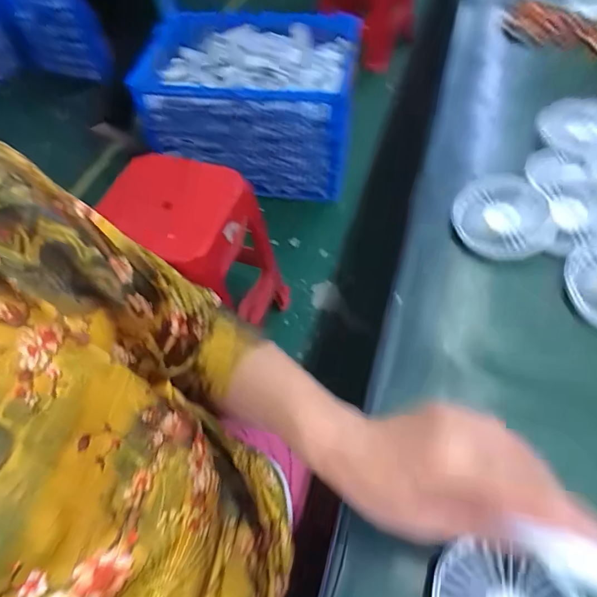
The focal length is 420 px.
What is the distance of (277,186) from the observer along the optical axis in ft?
4.657

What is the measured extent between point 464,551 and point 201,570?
0.169 m

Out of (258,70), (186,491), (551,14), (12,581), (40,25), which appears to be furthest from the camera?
(40,25)

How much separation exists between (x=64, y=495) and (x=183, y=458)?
0.072m

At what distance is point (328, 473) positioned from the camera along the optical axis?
0.260 metres

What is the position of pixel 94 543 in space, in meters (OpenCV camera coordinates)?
(-0.097, 0.117, 0.195)

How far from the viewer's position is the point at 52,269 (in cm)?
20.9

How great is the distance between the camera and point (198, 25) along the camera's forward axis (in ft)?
4.217

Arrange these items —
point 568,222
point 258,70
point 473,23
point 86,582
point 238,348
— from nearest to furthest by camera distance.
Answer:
1. point 86,582
2. point 238,348
3. point 568,222
4. point 473,23
5. point 258,70

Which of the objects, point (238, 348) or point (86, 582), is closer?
point (86, 582)

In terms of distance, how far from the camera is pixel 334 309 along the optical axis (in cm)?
117.2

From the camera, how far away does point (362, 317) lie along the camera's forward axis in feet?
3.627

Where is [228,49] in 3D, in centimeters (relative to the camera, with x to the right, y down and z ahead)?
(-20.9, -73.8, 128.0)

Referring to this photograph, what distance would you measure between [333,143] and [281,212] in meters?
0.267

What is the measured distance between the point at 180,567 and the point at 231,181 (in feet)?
2.334

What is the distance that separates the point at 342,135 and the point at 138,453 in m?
1.206

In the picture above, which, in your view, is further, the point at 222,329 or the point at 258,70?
the point at 258,70

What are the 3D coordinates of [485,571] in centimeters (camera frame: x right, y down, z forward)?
(11.8, 17.3, 26.6)

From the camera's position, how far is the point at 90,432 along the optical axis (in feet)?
0.685

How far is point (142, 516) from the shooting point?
0.714 ft

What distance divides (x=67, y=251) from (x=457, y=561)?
296mm

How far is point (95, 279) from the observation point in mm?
220

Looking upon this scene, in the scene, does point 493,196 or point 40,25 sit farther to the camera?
point 40,25
